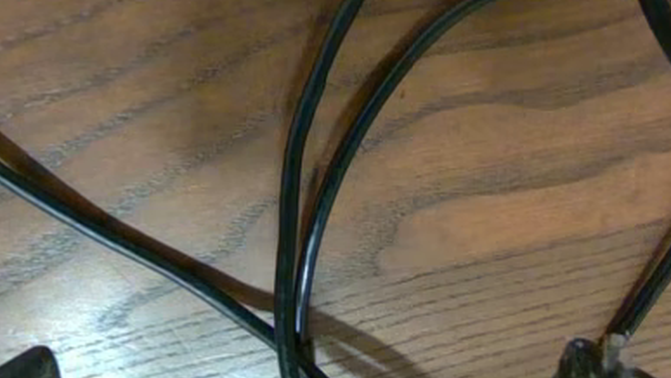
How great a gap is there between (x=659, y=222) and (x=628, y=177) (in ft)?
0.059

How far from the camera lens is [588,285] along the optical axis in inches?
6.83

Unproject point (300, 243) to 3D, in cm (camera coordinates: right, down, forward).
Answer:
(-1.0, 1.5, 15.7)

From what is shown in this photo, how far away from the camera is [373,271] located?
16.3 centimetres

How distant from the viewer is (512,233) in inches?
6.55

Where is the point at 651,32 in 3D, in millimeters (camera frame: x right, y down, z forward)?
(85, -43, 159)

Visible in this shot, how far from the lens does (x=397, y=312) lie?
0.548 feet

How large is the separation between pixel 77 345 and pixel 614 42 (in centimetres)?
17.2

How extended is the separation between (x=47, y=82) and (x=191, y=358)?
86 millimetres

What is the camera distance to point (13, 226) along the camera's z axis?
146mm

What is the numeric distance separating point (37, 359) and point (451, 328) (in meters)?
0.117

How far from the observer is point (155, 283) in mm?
155

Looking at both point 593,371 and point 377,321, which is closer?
point 593,371

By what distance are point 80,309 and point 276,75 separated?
8.5 centimetres

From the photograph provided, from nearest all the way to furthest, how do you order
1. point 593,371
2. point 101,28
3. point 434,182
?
point 593,371 → point 101,28 → point 434,182

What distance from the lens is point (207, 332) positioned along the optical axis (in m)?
0.160

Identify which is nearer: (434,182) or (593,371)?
(593,371)

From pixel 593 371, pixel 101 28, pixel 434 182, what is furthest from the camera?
pixel 434 182

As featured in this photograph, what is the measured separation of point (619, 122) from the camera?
16.3 cm

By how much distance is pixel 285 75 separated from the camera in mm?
147

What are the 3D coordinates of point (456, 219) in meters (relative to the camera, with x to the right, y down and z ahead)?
(0.034, 0.009, 0.163)

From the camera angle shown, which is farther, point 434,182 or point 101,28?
point 434,182

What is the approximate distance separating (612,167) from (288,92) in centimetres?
9.5
